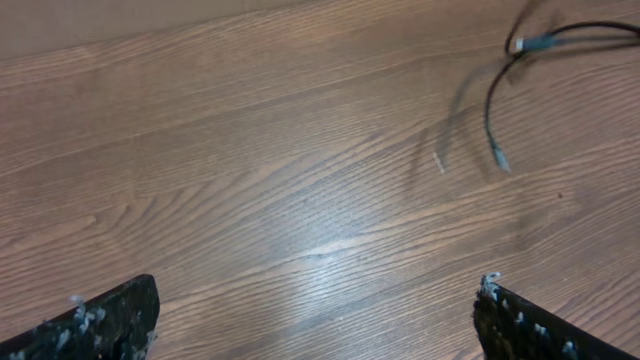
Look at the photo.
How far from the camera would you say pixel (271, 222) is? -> 0.398 metres
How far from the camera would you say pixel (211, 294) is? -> 0.364 metres
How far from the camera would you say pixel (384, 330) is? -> 0.367 metres
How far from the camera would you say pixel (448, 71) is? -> 0.503 metres
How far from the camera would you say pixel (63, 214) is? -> 0.379 metres
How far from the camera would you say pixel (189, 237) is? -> 0.383 metres
